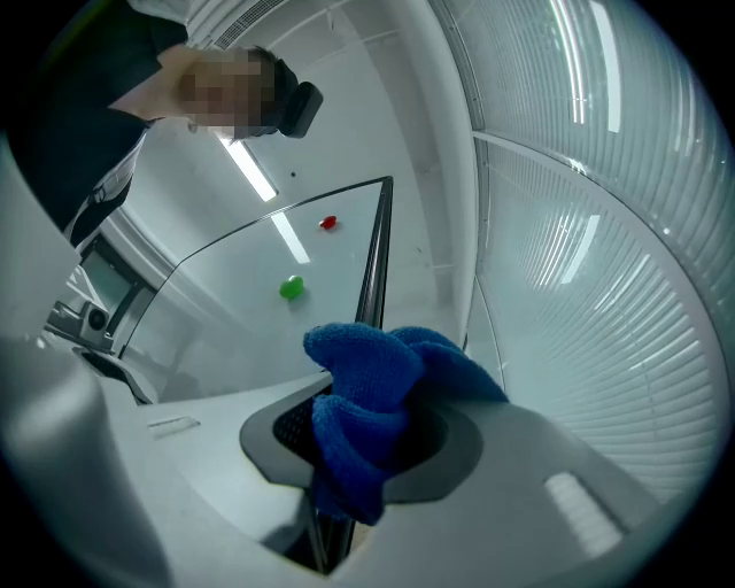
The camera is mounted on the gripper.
1. What's the range from the camera to the spot at pixel (345, 210) (cm)? Just the number.
28.4
2. Quick sanity check: the blue cloth at pixel (373, 408) more than 10 centimeters out from the camera? True or false?
false
3. how far away is the spot at pixel (340, 279) from the camera in this shot
Use cm. Just the number.
17.8
